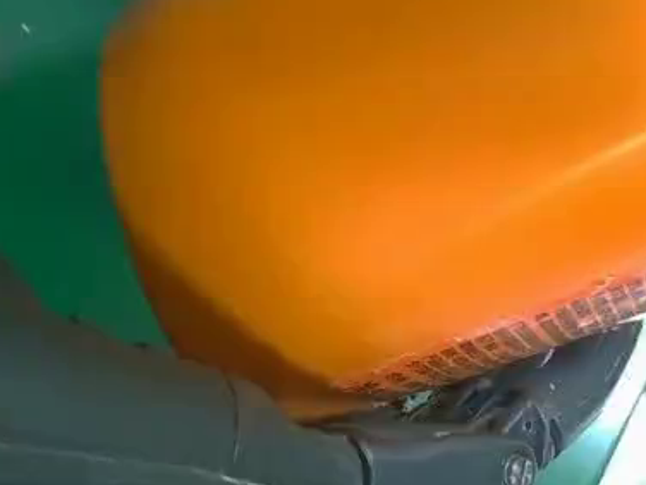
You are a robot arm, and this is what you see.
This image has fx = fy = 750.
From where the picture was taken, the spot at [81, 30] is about 23.5 cm away.
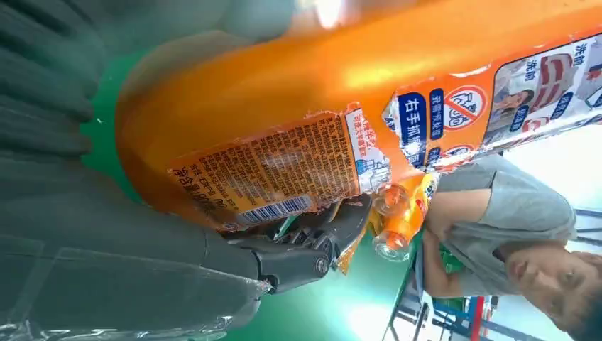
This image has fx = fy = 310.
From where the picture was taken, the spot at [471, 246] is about 84.4 cm away.
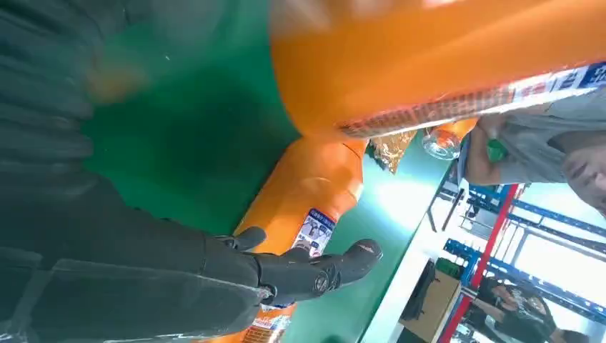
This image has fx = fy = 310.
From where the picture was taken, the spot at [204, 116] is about 21.7 cm away.
